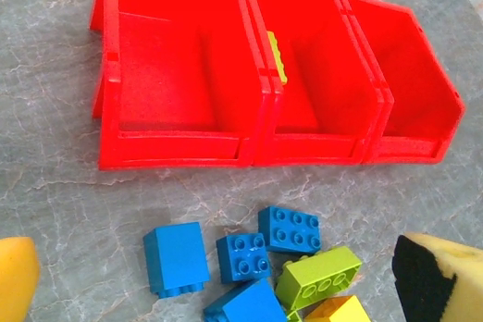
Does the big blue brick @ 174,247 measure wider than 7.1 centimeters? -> No
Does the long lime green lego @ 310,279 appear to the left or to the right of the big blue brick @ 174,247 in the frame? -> right
